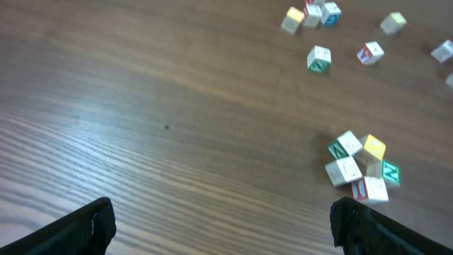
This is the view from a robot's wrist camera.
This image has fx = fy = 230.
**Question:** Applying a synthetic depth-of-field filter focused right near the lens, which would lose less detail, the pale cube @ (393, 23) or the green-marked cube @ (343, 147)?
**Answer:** the green-marked cube

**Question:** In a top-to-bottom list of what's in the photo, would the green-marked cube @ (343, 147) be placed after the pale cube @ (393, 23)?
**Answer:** yes

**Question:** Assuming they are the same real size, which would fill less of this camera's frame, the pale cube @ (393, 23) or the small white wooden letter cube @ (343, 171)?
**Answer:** the pale cube

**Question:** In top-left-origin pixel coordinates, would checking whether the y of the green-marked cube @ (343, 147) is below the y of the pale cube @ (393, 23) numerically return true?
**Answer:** no

